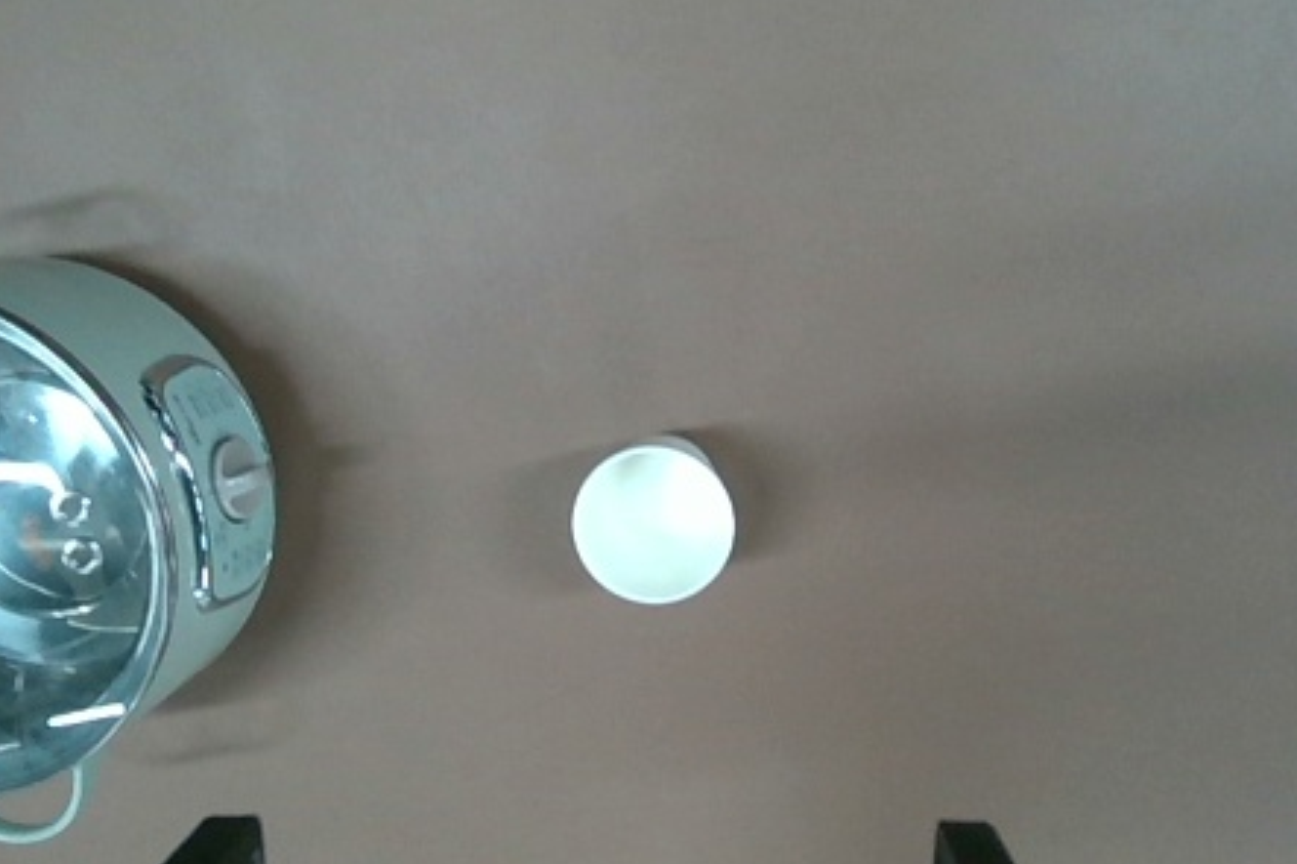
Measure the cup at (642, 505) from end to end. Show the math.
Real size ~ 8.0 cm
Edge pixels: (616, 451), (690, 600)
Size in pixels = sqrt((690 - 616)**2 + (600 - 451)**2) = 166 px
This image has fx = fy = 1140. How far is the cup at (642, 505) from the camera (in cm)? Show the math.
Distance from the camera = focal length * real size / size in pixels = 1140 * 8.0 / 166 = 54.9 cm
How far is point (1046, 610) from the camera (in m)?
0.625
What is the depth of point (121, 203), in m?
0.603
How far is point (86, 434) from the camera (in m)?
0.543
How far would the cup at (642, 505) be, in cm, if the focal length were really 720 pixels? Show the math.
Distance from the camera = focal length * real size / size in pixels = 720 * 8.0 / 166 = 34.7 cm
